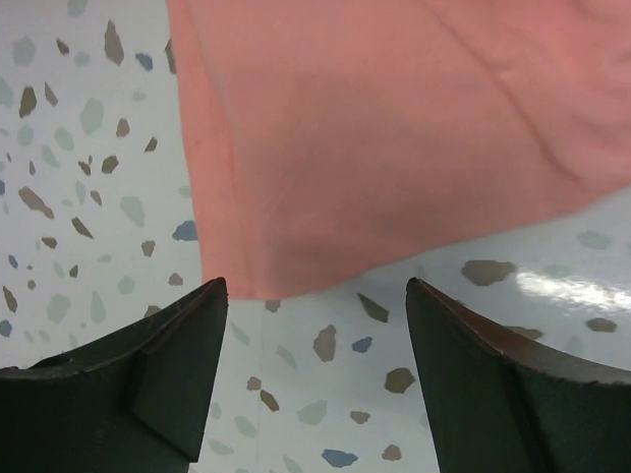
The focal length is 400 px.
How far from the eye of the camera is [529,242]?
0.520 ft

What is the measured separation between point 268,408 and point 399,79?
0.591 ft

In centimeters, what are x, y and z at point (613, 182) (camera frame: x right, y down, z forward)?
(10.9, -2.0, 14.5)

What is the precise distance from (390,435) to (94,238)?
20.2cm

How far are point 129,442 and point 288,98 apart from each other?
149mm

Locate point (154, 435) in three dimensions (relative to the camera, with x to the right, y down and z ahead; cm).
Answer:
(-3.4, 4.3, 8.4)

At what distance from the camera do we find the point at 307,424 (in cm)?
21.4

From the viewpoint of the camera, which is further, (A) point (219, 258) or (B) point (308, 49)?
(A) point (219, 258)

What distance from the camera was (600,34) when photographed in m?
0.14

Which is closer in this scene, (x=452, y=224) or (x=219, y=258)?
(x=452, y=224)

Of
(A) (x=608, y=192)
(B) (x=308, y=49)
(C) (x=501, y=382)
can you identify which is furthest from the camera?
(B) (x=308, y=49)

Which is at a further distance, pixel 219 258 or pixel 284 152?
pixel 219 258

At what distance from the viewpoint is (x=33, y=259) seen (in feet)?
0.86

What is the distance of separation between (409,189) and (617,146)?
0.07 m

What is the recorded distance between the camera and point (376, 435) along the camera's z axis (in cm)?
20.1

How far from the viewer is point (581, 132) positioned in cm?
14.5

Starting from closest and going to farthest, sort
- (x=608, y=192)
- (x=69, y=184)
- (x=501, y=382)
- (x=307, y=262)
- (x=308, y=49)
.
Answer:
(x=501, y=382)
(x=608, y=192)
(x=308, y=49)
(x=307, y=262)
(x=69, y=184)

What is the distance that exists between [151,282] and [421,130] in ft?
0.56

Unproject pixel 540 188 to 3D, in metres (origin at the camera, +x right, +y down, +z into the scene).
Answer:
(0.087, -0.019, 0.153)

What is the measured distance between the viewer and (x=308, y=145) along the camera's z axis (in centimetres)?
18.2

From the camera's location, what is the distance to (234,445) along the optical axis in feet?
0.77

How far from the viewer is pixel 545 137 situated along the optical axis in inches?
5.88

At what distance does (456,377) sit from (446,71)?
0.385 feet
